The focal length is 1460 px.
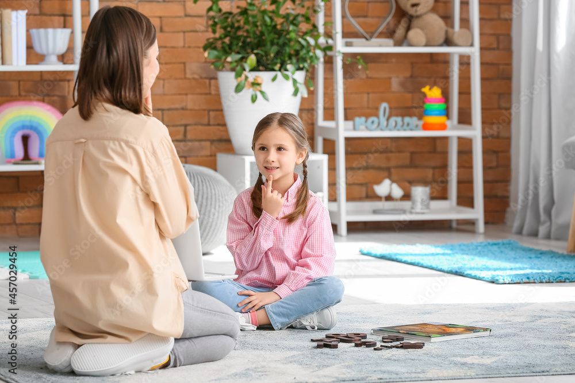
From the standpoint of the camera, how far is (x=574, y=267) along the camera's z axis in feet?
17.2

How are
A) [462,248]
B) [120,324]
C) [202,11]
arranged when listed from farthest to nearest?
1. [202,11]
2. [462,248]
3. [120,324]

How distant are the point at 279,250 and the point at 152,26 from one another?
1.12 metres

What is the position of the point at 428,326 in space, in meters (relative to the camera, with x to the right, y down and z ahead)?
(0.33, 0.32, 3.42)

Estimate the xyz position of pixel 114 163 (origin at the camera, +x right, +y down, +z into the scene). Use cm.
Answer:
(-31, -5, 259)

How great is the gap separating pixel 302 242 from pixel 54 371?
3.52ft

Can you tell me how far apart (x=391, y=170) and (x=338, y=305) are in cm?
377

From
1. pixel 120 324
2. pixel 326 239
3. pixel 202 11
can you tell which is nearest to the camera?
pixel 120 324

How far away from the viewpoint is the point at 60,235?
2.68 m

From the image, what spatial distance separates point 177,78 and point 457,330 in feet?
13.6

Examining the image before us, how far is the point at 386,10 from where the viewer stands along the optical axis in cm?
775

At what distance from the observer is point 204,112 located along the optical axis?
24.3ft

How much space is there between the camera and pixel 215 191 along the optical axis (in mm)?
5919

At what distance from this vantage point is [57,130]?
271 cm

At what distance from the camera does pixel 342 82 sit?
7148 mm

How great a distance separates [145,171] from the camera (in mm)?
2609

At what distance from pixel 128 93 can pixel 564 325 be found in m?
1.48

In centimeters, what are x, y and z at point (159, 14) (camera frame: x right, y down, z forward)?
(-63, -88, 722)

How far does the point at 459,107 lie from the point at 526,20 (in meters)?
0.90

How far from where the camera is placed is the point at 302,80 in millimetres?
6829

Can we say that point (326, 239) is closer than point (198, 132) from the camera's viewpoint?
Yes

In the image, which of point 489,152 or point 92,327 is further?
point 489,152
